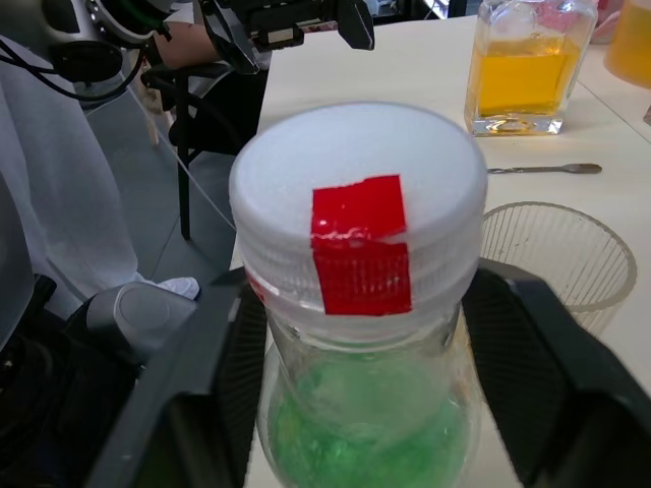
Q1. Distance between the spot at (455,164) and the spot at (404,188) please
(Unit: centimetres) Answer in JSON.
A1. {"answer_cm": 1.1}

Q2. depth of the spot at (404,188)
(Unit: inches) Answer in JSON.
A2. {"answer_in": 2.5}

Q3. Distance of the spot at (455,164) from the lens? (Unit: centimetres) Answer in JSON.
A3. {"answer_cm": 6.7}

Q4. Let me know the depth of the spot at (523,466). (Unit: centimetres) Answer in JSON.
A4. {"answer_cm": 7.2}

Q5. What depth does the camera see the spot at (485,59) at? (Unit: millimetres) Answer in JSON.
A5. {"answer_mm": 374}

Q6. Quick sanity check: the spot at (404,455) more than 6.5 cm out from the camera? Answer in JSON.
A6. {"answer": true}

